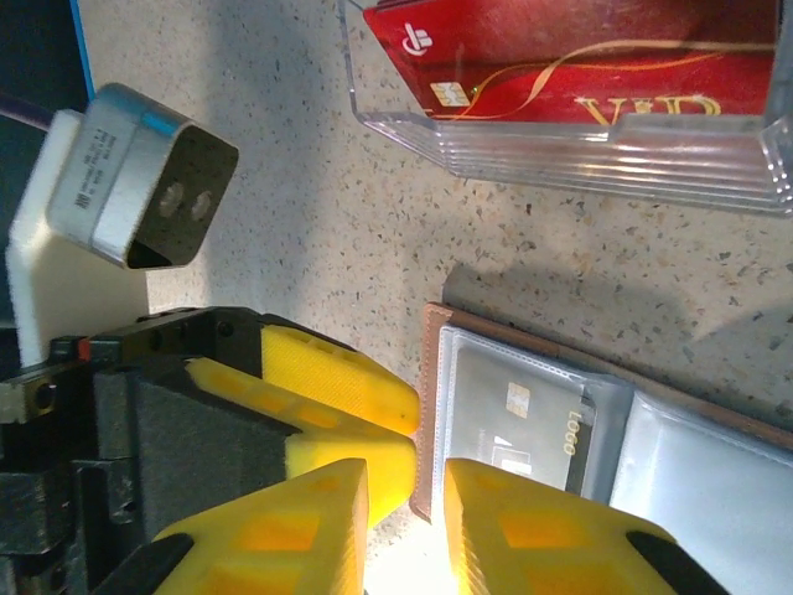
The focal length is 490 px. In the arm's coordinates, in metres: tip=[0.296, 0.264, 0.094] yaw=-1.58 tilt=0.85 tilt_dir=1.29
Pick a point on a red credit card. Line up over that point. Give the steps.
Red credit card: pixel (582, 56)
Going straight down, the gripper lands at: (593, 375)
Offset right in the image ≈ 0.005 m (measured in the arm's xy plane; from this camera angle, the point appears left of the landing spot)
Offset up in the image ≈ 0.081 m
Image right, in the arm's axes = (cos(yaw), sin(yaw)) = (cos(-1.58), sin(-1.58)) = (-0.009, -1.000)
Image up, in the arm's axes = (-sin(yaw), cos(yaw)) = (1.000, -0.009)
Move = offset right × image right + offset up × image up = 0.005 × (-0.009, -1.000) + 0.081 × (1.000, -0.009) = (0.081, -0.006) m
Goal = tip + move = (0.296, 0.264) + (0.081, -0.006) = (0.377, 0.258) m
Distance to move = √(0.081² + (-0.006)²) = 0.081 m
Already lined up (within 0.02 m)? 0.081 ≥ 0.02, so no
